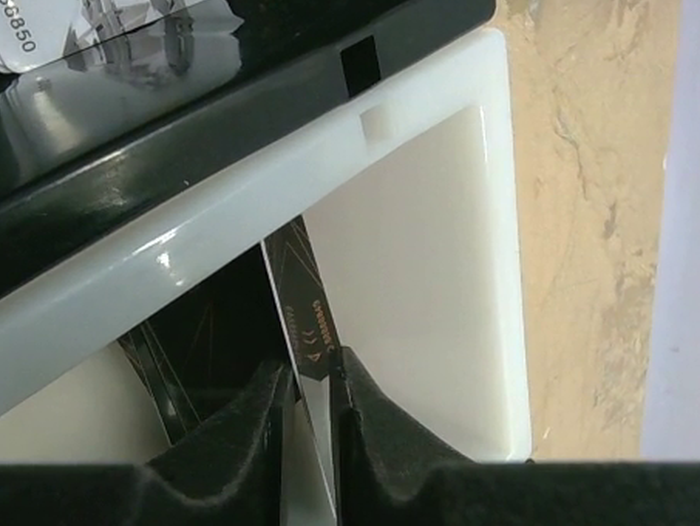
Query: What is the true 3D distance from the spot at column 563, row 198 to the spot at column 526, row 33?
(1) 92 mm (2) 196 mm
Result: 1
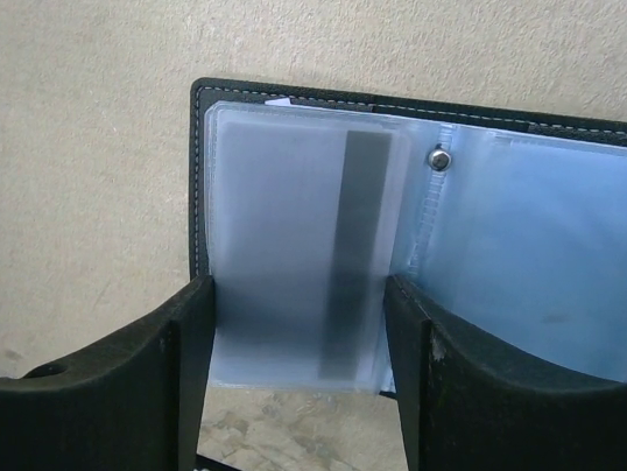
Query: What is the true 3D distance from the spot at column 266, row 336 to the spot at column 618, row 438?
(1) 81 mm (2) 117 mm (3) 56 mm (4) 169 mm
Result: 2
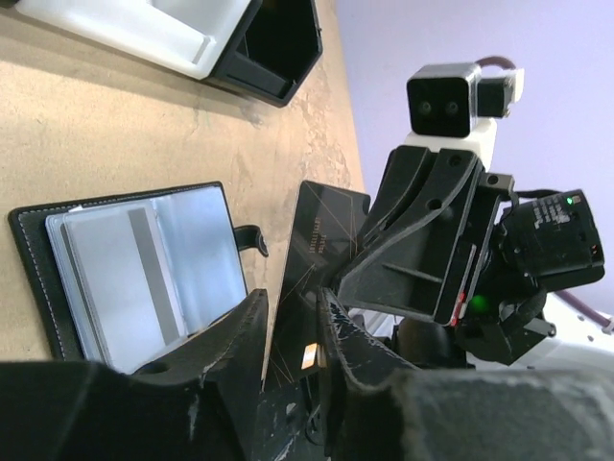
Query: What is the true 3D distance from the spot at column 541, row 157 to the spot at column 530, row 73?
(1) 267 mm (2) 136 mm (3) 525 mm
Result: 2
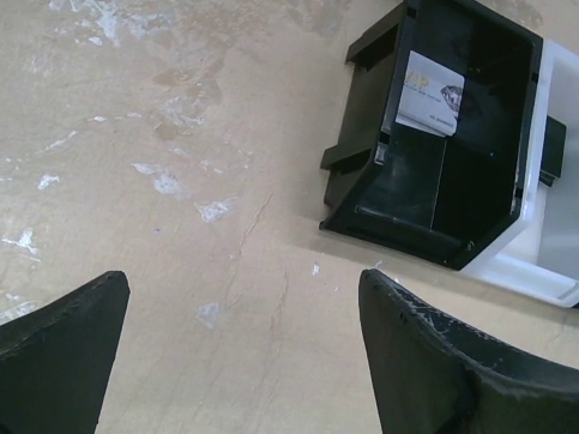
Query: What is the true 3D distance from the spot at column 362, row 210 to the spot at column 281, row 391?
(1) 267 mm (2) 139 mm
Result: 2
